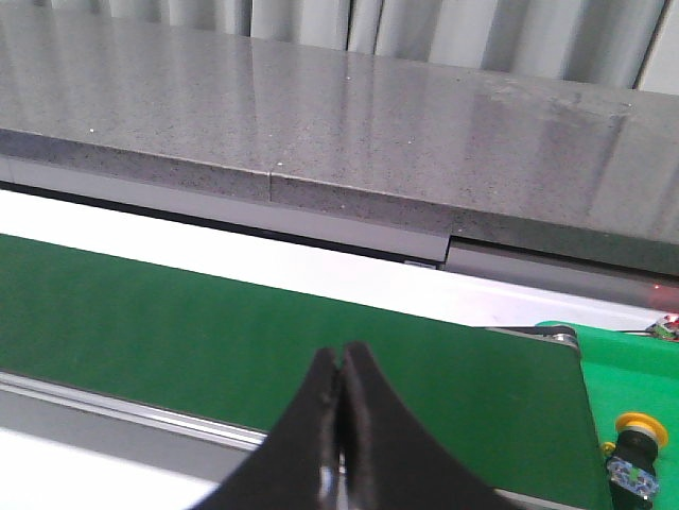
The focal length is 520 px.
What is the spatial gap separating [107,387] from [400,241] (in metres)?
0.375

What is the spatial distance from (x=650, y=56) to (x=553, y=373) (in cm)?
89.0

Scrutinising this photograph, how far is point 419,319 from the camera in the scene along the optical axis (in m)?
0.459

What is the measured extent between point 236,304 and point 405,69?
74.8 cm

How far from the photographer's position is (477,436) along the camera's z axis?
36.6 centimetres

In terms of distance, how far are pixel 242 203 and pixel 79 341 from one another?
0.290 meters

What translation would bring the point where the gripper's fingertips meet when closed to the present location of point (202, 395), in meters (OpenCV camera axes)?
(-0.099, 0.078, 0.261)

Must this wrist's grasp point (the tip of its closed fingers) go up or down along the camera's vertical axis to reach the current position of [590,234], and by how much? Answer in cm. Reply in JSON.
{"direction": "up", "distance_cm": 4.1}

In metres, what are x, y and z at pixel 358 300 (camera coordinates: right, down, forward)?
(0.025, 0.064, 0.583)

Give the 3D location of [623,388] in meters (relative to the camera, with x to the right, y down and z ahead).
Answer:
(0.272, 0.138, 0.500)

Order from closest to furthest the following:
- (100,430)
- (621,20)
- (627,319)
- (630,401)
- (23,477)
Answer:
1. (23,477)
2. (100,430)
3. (630,401)
4. (627,319)
5. (621,20)

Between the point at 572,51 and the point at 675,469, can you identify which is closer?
the point at 675,469

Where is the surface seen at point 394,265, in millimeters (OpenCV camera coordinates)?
(72, 28, 648)

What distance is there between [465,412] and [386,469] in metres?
0.338

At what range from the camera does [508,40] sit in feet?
3.716

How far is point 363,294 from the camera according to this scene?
0.594 metres

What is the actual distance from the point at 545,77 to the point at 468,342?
2.859ft

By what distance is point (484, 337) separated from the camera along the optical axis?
1.469 feet

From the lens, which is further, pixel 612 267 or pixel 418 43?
pixel 418 43

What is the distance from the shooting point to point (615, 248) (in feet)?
1.865

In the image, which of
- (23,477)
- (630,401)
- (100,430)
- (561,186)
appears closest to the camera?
(23,477)

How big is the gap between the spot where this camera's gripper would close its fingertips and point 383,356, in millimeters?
313

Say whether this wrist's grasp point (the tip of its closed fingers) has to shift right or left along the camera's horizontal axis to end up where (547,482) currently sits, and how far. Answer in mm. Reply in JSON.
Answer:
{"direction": "right", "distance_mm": 133}

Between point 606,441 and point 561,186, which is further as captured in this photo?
point 561,186

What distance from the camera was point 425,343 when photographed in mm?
436

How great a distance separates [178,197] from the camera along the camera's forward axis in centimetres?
67.6

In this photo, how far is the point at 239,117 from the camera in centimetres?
75.8
